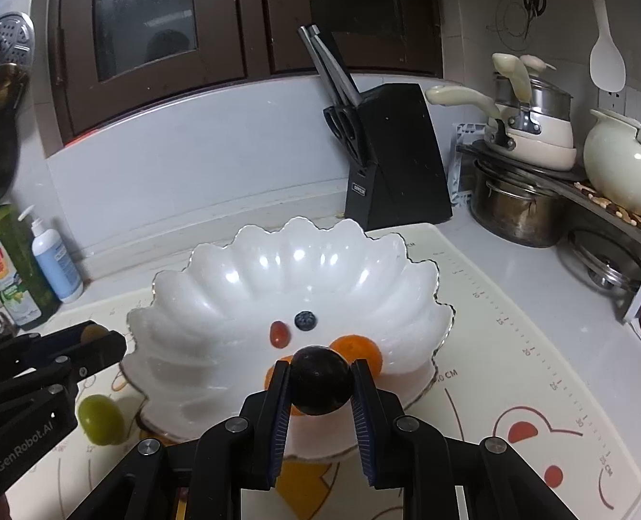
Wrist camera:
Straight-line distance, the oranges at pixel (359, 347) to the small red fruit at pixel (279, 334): 8.5 cm.
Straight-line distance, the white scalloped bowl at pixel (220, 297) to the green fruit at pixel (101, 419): 19.2 cm.
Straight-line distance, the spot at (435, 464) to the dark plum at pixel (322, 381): 5.6 cm.
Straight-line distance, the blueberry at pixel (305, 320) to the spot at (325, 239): 10.6 cm.
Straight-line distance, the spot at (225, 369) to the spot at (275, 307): 9.4 cm.
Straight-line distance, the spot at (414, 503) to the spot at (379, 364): 17.7 cm.
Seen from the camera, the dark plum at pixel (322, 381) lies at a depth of 10.2 cm.
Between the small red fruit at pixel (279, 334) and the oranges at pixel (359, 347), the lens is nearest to the oranges.
